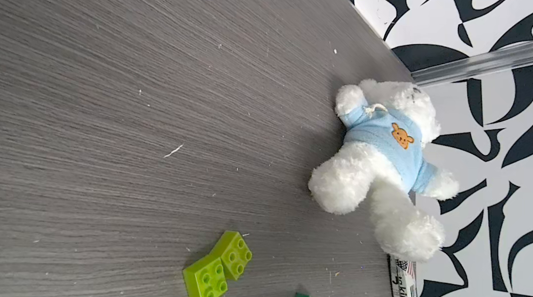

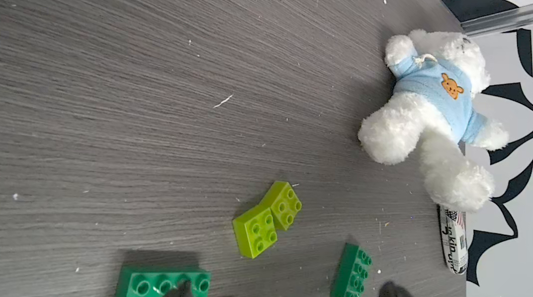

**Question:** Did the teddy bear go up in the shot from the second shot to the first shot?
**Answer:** No.

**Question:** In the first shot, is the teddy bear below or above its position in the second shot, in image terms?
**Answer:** Below.

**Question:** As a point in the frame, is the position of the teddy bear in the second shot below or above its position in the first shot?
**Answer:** Above.

